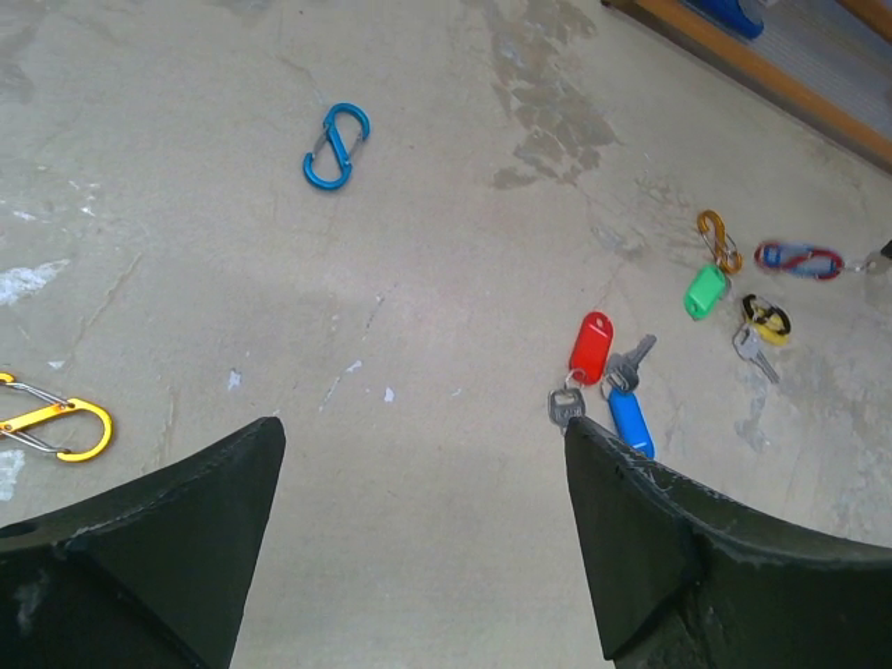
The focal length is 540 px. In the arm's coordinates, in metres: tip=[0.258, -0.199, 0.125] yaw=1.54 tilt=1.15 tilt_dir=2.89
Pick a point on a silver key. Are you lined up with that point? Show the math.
Silver key: pixel (747, 342)
Going straight down, the gripper lands at: (320, 452)
Offset right in the image ≈ 0.303 m
Offset up in the image ≈ 0.087 m
Image right, in the arm's axes = (cos(yaw), sin(yaw)) = (cos(1.54), sin(1.54)) = (0.031, 1.000)
Image up, in the arm's axes = (-sin(yaw), cos(yaw)) = (-1.000, 0.031)
Move = offset right × image right + offset up × image up = 0.303 × (0.031, 1.000) + 0.087 × (-1.000, 0.031) = (-0.078, 0.306) m
Target = tip + move = (0.258, -0.199) + (-0.078, 0.306) = (0.180, 0.107) m
Length of the move = √((-0.078)² + 0.306²) = 0.316 m
Lined up (within 0.02 m)? 0.316 ≥ 0.02, so no
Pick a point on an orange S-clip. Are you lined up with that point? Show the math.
Orange S-clip: pixel (14, 428)
Going straight down, the gripper lands at: (320, 452)
Offset right in the image ≈ -0.112 m
Offset up in the image ≈ 0.005 m
Image right, in the arm's axes = (cos(yaw), sin(yaw)) = (cos(1.54), sin(1.54)) = (0.031, 1.000)
Image up, in the arm's axes = (-sin(yaw), cos(yaw)) = (-1.000, 0.031)
Move = offset right × image right + offset up × image up = -0.112 × (0.031, 1.000) + 0.005 × (-1.000, 0.031) = (-0.008, -0.112) m
Target = tip + move = (0.258, -0.199) + (-0.008, -0.112) = (0.250, -0.311) m
Length of the move = √((-0.008)² + (-0.112)²) = 0.112 m
Lined up (within 0.02 m)? 0.112 ≥ 0.02, so no
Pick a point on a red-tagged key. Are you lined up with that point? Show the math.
Red-tagged key: pixel (595, 333)
Going straight down, the gripper lands at: (320, 452)
Offset right in the image ≈ 0.160 m
Offset up in the image ≈ 0.075 m
Image right, in the arm's axes = (cos(yaw), sin(yaw)) = (cos(1.54), sin(1.54)) = (0.031, 1.000)
Image up, in the arm's axes = (-sin(yaw), cos(yaw)) = (-1.000, 0.031)
Move = offset right × image right + offset up × image up = 0.160 × (0.031, 1.000) + 0.075 × (-1.000, 0.031) = (-0.070, 0.162) m
Target = tip + move = (0.258, -0.199) + (-0.070, 0.162) = (0.188, -0.037) m
Length of the move = √((-0.070)² + 0.162²) = 0.176 m
Lined up (within 0.02 m)? 0.176 ≥ 0.02, so no
